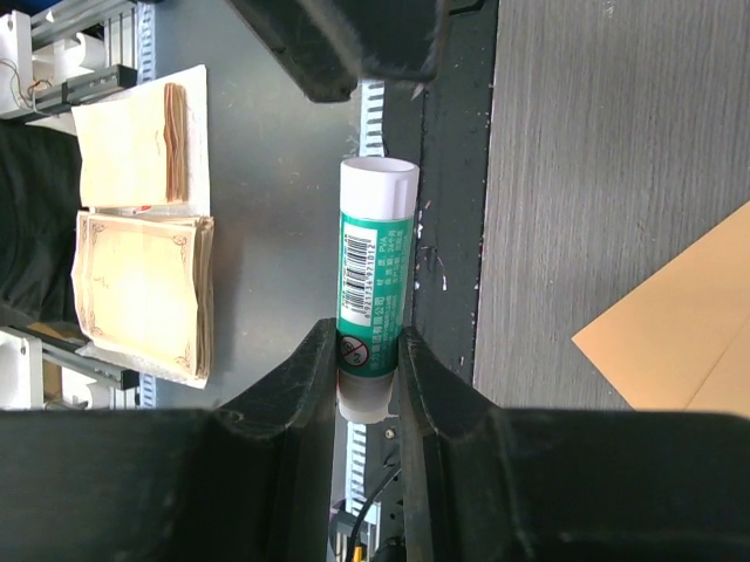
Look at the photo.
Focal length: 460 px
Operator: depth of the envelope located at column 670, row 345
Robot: Looking through the camera, the envelope located at column 670, row 345 is about 31.7 centimeters away.
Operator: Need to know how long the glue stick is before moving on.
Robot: The physical length of the glue stick comes to roughly 7.8 centimeters.
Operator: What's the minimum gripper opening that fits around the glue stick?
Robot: The true width of the glue stick is 1.8 centimeters.
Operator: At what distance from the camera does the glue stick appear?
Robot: The z-distance from the camera to the glue stick is 11.0 centimeters.
